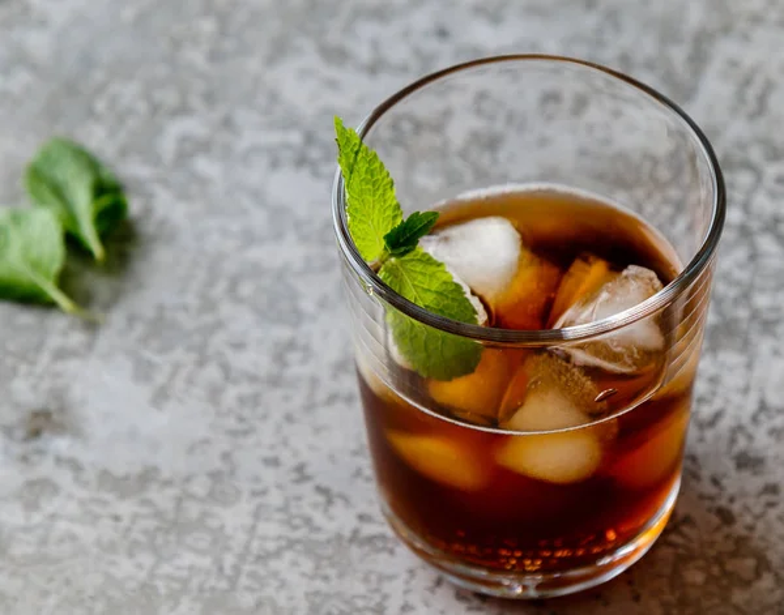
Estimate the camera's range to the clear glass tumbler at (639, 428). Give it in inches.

Roughly 15.8 inches

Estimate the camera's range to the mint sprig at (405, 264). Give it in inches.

Roughly 15.7 inches

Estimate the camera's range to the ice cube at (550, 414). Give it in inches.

Roughly 15.3 inches

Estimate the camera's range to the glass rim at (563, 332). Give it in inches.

Roughly 14.5 inches

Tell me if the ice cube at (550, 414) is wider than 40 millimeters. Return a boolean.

False

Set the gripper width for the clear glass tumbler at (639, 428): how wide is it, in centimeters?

Roughly 8.2 centimeters

